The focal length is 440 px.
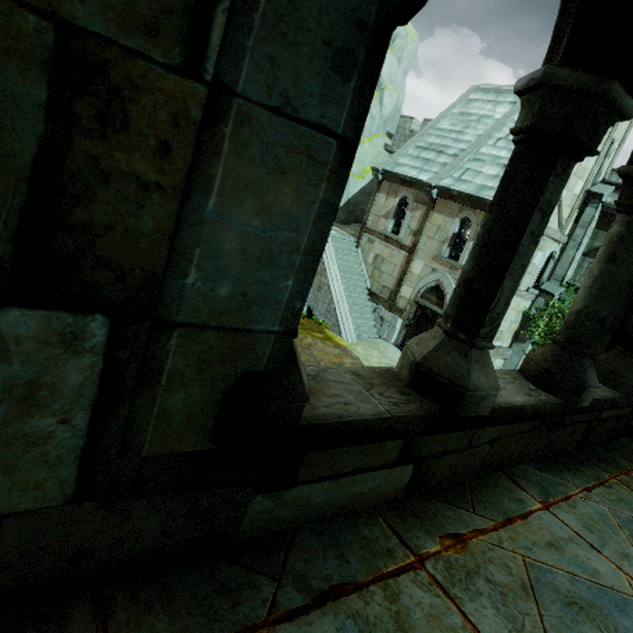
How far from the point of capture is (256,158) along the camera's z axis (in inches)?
32.6

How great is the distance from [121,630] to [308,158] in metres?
1.04

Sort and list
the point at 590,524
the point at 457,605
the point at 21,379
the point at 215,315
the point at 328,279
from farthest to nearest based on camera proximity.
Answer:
1. the point at 328,279
2. the point at 590,524
3. the point at 457,605
4. the point at 215,315
5. the point at 21,379

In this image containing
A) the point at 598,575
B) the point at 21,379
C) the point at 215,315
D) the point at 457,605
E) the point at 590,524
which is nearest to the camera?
the point at 21,379

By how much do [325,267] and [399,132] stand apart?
13130 millimetres

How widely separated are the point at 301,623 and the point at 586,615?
98 centimetres

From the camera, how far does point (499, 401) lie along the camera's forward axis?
185 centimetres

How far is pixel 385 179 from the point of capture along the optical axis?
22.1 m

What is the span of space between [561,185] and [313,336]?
689 inches

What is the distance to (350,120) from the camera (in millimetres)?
891

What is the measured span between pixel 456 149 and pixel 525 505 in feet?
70.2

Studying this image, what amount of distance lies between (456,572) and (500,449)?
75 cm

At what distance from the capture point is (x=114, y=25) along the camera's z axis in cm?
66

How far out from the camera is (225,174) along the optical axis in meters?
0.81

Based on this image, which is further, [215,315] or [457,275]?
[457,275]

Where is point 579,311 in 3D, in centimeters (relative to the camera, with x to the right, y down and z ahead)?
(137, -3, 218)

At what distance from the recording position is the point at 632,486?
2.36 metres

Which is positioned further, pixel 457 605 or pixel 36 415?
pixel 457 605

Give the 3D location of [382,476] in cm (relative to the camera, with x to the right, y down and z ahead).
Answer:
(24, 56, 152)

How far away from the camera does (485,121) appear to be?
68.2 ft

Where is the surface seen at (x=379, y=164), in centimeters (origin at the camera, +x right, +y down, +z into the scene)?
(328, -766, 2217)

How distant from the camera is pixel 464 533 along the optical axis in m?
1.56

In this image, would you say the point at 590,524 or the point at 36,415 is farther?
the point at 590,524
